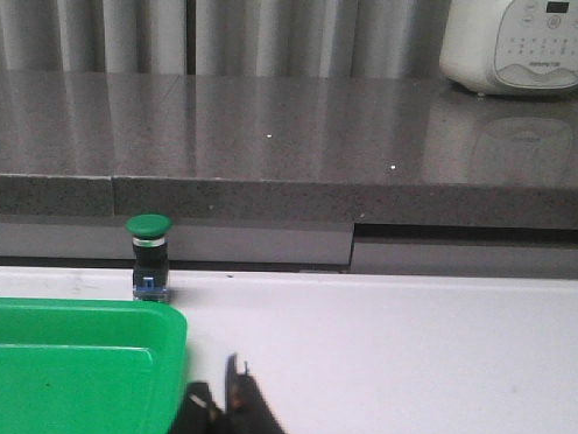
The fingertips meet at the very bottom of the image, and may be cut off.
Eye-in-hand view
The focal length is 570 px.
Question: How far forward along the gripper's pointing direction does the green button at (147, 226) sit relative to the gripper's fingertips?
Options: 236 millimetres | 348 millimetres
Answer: 348 millimetres

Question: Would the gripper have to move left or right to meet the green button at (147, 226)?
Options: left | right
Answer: left

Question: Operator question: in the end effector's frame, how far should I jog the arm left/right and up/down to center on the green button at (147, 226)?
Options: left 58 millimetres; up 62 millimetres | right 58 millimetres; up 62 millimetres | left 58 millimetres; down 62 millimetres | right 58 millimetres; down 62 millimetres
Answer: left 58 millimetres; down 62 millimetres

